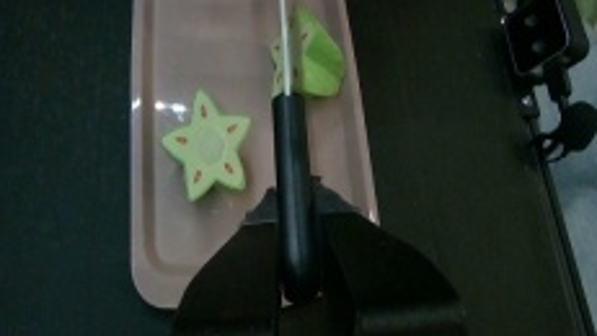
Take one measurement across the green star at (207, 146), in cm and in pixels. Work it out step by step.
Physical span ≈ 4.0 cm
Edge pixels: (163, 143), (238, 149)
Span in the image = √((238 - 163)² + (149 - 143)²) = 75 px
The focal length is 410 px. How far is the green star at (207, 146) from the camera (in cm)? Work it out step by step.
Depth = focal length · physical span / span in the image = 410 · 4.0 / 75 = 21.9 cm
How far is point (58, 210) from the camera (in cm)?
22.6
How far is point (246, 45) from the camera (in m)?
0.280
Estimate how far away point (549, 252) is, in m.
0.286
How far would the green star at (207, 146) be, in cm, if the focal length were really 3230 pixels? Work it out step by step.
Depth = focal length · physical span / span in the image = 3230 · 4.0 / 75 = 172.3 cm
